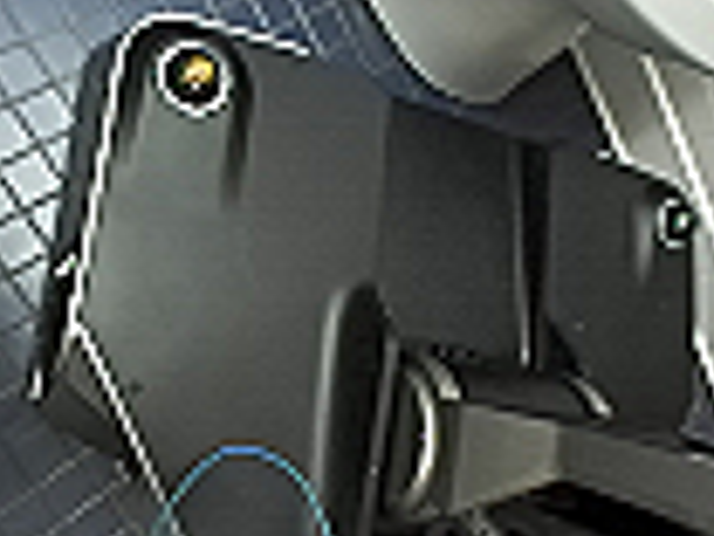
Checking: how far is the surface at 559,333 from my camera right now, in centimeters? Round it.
58 cm
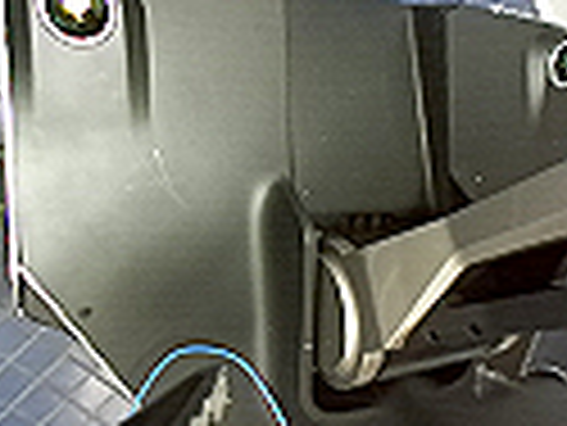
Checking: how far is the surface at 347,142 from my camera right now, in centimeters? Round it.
43 cm
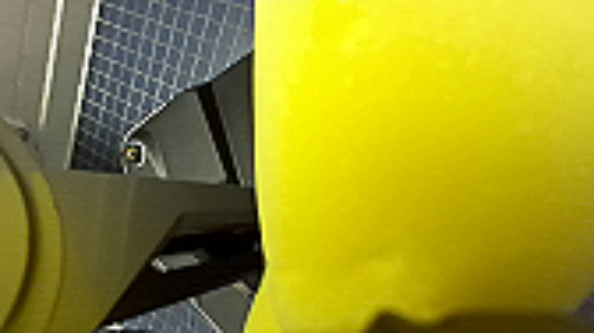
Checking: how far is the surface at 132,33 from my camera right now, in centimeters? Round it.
90 cm
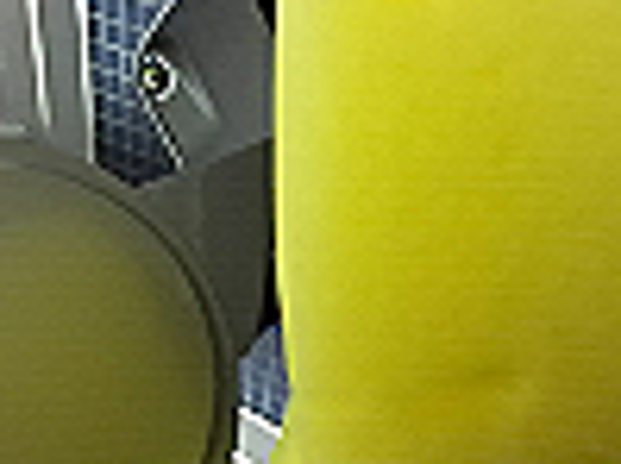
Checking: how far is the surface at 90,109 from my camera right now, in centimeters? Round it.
122 cm
